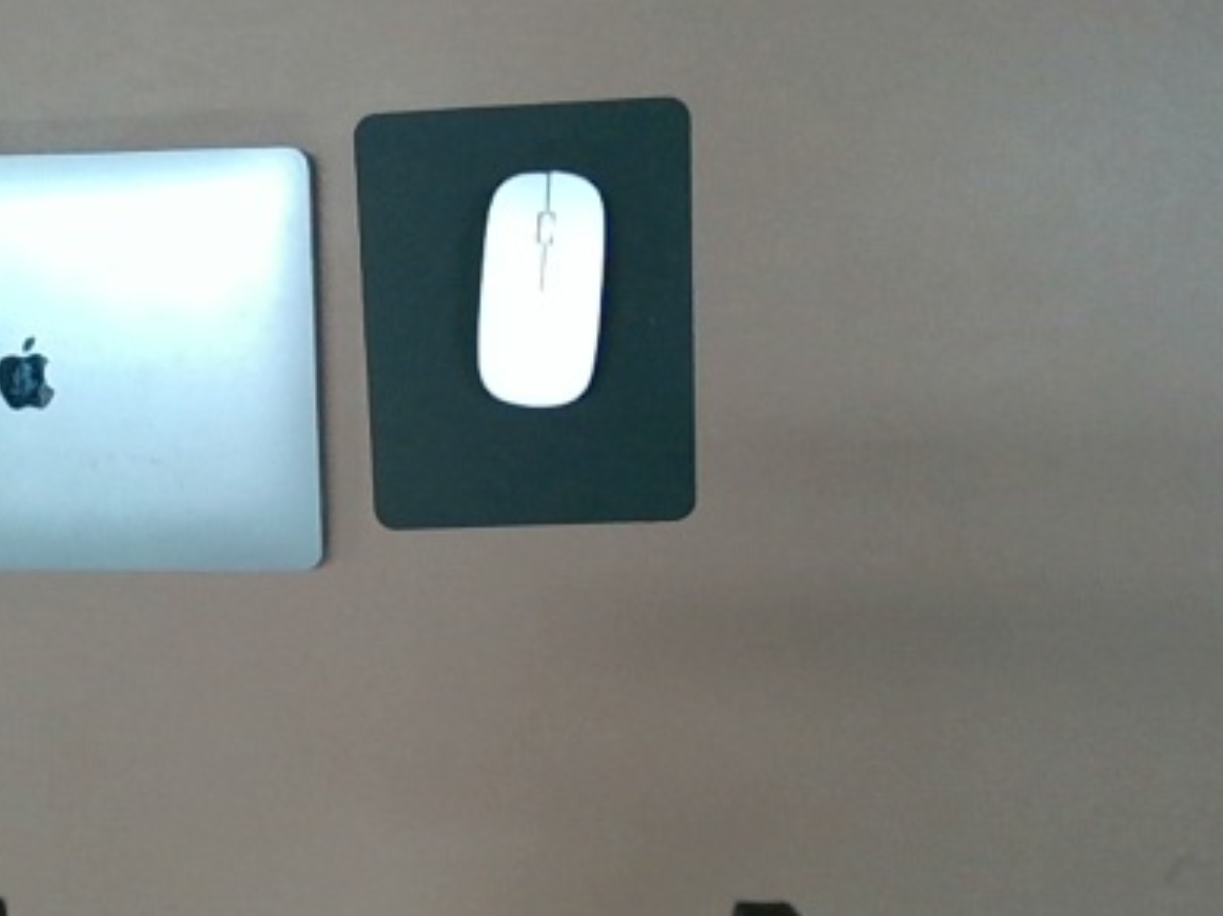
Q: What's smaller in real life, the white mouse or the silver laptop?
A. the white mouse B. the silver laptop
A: A.
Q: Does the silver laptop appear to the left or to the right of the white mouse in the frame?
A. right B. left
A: B.
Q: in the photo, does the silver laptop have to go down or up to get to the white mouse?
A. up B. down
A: A.
